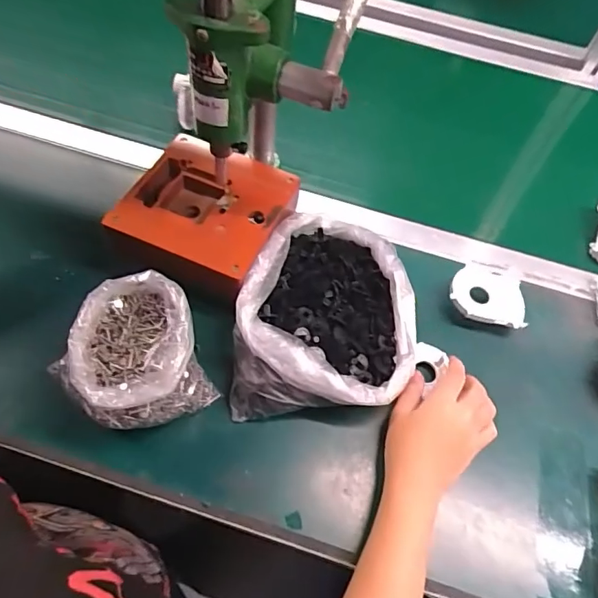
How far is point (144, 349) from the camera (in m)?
0.392
